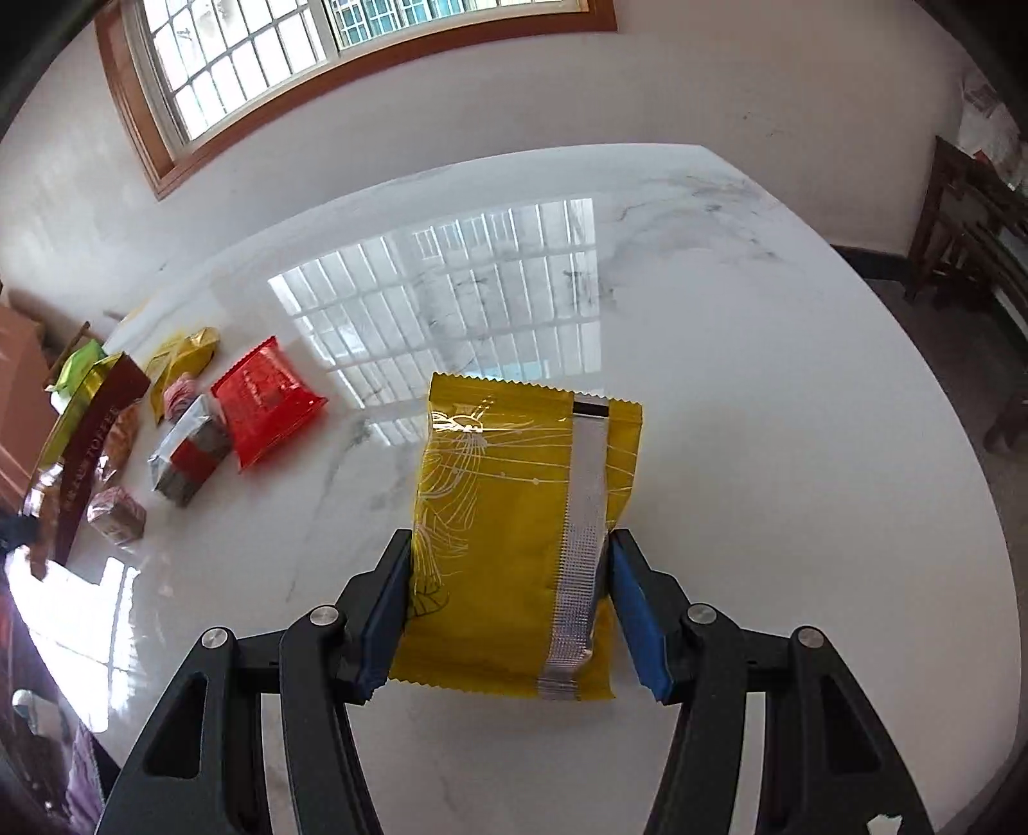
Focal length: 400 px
(1) i wonder if the yellow foil packet @ column 526, row 474 is wider than 2.8 centimetres
A: Yes
B: No
Solution: A
